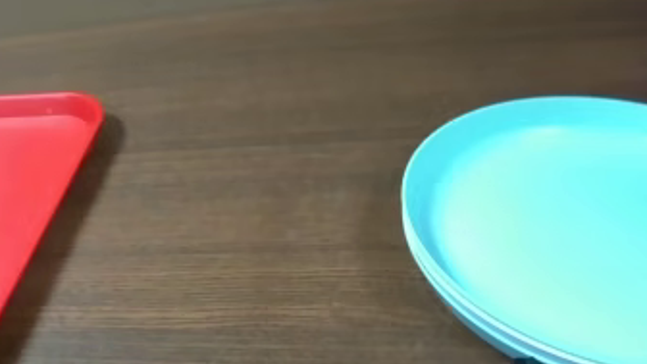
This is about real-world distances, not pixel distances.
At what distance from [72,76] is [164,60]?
0.083 m

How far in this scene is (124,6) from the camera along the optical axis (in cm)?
58.5

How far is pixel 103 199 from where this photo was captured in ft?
1.254

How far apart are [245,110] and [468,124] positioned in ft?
0.525

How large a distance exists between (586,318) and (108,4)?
19.27 inches

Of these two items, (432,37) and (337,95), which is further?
(432,37)

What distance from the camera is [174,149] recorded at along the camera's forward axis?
16.48 inches

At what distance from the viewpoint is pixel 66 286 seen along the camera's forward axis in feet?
1.069

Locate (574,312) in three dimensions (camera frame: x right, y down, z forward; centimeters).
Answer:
(10.5, 5.6, 29.6)

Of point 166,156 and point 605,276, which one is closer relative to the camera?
point 605,276

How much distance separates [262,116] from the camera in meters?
0.443

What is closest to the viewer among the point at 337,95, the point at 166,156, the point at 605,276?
the point at 605,276

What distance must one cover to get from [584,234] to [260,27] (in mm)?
329

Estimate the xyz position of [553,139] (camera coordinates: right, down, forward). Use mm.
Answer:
(124, -24, 376)

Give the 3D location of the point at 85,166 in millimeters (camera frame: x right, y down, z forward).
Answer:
(-165, -10, 411)

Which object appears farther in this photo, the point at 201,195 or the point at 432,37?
the point at 432,37

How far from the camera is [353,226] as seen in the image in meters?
0.353

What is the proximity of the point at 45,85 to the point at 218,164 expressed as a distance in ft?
0.693

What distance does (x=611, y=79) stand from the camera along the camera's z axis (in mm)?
449

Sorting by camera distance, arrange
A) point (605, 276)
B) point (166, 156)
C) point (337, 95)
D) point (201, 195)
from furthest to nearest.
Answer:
point (337, 95)
point (166, 156)
point (201, 195)
point (605, 276)

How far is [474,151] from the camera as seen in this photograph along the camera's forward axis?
0.367 meters

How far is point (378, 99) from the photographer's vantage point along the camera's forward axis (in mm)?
451

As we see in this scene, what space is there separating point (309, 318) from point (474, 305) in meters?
0.076
